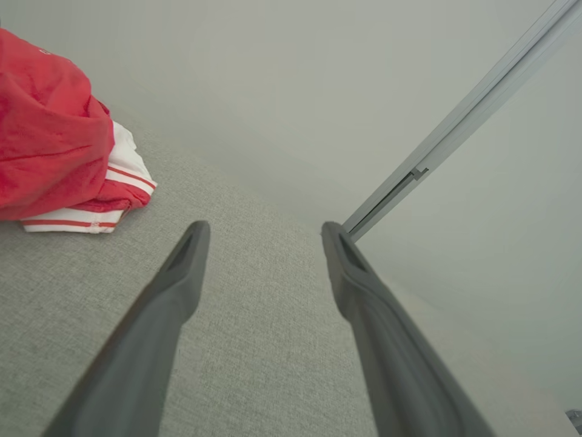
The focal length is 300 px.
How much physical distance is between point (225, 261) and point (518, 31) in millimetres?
662

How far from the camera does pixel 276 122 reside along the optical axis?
65.5 centimetres

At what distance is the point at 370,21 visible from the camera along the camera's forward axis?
1.797 feet

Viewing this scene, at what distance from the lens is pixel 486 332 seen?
891 mm

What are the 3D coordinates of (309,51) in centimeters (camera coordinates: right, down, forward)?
(3.7, -33.2, 58.2)

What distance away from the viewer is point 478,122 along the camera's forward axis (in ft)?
2.032

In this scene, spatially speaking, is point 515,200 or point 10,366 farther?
point 515,200

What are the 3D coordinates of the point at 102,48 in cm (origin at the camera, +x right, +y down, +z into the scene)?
(-41.6, -37.4, 61.0)

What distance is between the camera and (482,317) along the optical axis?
2.844 ft

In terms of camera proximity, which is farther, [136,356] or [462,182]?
[462,182]

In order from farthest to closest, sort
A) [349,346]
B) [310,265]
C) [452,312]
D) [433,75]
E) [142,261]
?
[452,312], [433,75], [310,265], [349,346], [142,261]

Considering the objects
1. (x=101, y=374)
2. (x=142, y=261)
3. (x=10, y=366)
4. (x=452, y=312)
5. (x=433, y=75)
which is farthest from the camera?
(x=452, y=312)

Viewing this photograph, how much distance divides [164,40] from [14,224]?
1.838 feet

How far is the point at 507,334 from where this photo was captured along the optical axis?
2.904 feet

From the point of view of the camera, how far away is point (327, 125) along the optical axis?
25.51 inches

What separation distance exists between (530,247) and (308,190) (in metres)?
0.561

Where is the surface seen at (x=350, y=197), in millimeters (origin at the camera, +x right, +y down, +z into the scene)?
(143, -51, 727)

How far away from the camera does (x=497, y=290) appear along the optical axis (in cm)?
81.6

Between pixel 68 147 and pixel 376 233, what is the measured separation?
708mm

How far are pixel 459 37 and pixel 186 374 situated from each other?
2.234ft

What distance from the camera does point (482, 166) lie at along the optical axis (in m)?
0.664

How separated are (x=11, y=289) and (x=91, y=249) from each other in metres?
0.054

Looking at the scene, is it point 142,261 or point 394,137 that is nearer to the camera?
point 142,261
